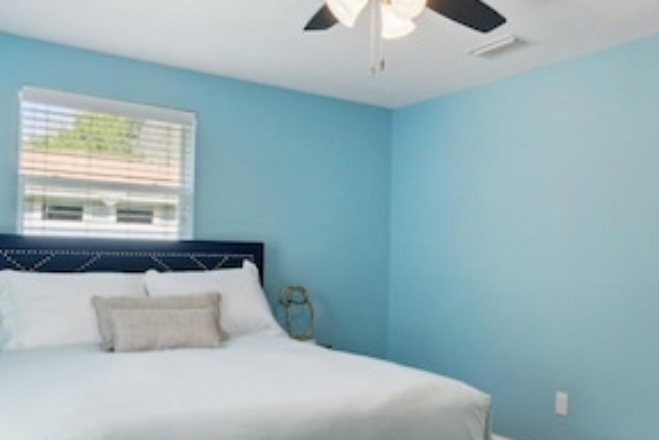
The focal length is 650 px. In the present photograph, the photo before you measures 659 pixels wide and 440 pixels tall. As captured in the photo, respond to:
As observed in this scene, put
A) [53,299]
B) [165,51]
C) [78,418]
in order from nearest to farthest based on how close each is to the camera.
1. [78,418]
2. [53,299]
3. [165,51]

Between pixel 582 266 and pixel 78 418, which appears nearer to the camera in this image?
pixel 78 418

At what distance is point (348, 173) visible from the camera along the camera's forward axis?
4.92 m

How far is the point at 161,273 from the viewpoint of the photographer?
152 inches

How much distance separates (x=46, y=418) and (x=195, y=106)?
9.21 ft

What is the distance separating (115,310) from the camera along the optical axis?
3.26 meters

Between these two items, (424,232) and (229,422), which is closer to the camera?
(229,422)

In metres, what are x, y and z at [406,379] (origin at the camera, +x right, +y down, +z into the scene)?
(0.29, 0.60, 2.35)

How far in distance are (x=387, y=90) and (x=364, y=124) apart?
18.0 inches

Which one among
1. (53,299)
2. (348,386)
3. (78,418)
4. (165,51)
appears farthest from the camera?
(165,51)

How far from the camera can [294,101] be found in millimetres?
4740

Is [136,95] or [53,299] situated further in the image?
[136,95]

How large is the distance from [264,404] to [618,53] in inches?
107

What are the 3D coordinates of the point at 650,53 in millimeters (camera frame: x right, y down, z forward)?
(1683, -865, 3255)

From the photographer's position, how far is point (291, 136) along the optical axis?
4.71 meters

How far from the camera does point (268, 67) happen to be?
13.9ft

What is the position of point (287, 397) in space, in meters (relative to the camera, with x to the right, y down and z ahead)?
(-0.13, 0.57, 2.07)

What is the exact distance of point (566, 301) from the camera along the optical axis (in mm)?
3583

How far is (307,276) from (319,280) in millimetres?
97

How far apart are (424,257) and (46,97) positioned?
2519 millimetres

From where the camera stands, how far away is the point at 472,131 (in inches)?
172

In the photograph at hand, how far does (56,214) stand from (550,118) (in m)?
2.89

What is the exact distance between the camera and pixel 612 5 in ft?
9.70
